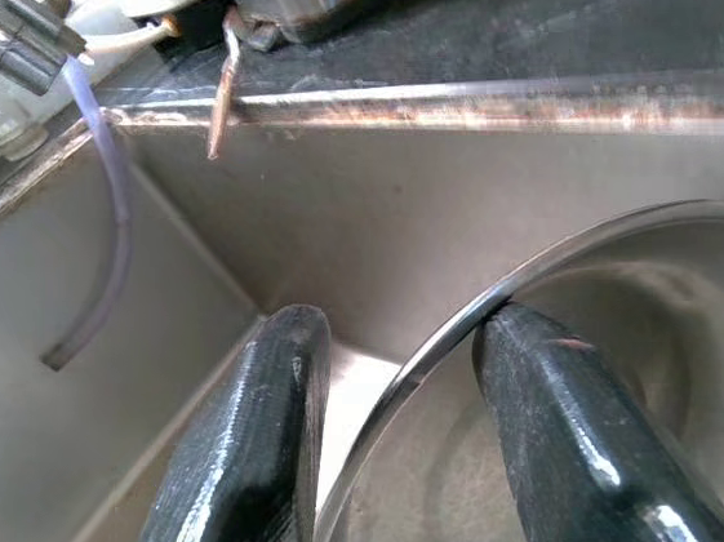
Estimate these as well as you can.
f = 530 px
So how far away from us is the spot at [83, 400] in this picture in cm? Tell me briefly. Close to 39.0cm.
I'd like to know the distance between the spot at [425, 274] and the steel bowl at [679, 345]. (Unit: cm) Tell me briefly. Straight line: 14.0cm.
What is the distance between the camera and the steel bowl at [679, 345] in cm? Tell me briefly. Maybe 14.4cm.
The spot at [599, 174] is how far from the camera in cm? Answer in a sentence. That's 16.2cm.
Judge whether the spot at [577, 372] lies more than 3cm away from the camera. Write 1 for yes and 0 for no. 1
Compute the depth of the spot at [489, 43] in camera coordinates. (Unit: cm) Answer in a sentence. It's 18.9cm away.
